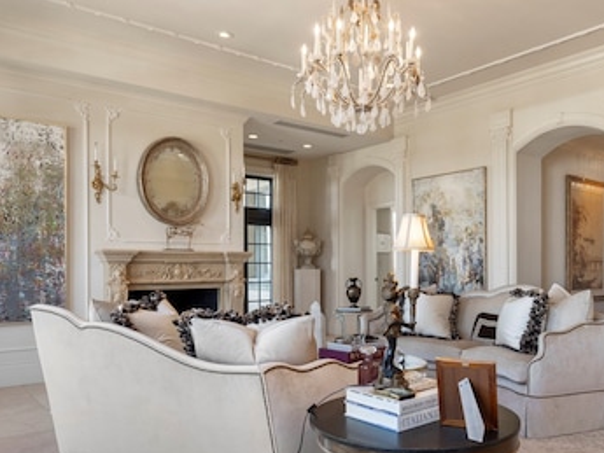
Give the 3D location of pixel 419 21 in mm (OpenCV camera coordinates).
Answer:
(1113, -1889, 5055)

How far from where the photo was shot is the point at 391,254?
9.19 metres

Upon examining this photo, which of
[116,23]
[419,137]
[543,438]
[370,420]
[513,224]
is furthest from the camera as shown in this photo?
[419,137]

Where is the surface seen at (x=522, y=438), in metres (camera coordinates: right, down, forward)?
(1.52, 1.46, 3.40)

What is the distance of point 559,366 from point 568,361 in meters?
0.08

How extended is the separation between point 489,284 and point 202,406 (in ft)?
17.4

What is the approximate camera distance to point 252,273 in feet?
29.6

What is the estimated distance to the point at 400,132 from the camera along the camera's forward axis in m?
8.03

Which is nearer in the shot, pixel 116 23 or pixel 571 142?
pixel 116 23

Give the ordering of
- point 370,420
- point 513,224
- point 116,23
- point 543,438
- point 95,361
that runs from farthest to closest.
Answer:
point 513,224 > point 116,23 > point 543,438 > point 95,361 > point 370,420

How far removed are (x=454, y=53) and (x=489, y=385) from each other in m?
4.93

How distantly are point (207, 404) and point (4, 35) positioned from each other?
4758 millimetres

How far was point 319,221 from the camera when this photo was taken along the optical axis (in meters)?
9.53

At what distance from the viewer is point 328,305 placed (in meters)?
9.14

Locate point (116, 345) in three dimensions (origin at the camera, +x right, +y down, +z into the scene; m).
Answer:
(-0.74, 0.49, 2.23)

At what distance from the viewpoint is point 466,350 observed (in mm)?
4199

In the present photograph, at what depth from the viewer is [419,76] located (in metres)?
3.80

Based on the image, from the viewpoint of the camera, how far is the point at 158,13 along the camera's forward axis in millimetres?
5147

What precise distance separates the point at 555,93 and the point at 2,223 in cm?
598

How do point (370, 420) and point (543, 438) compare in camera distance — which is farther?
point (543, 438)

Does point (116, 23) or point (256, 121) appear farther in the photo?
point (256, 121)

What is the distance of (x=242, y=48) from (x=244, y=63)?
0.48m

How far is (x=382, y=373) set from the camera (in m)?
1.87
